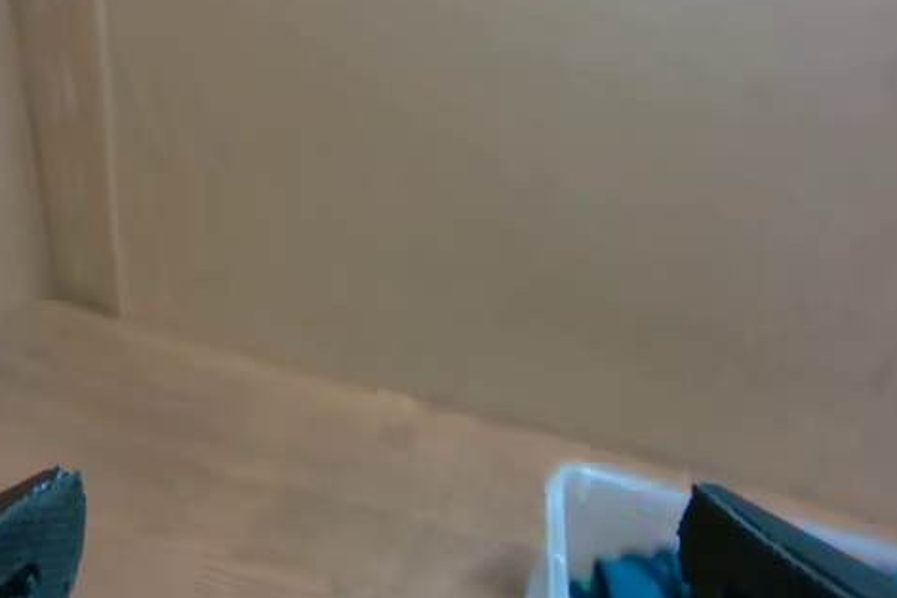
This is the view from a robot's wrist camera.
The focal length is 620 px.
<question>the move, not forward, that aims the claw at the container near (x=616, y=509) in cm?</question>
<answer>right: 18.0 centimetres, then down: 28.7 centimetres</answer>
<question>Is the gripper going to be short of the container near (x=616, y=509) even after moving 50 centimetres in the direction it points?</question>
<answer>nope</answer>
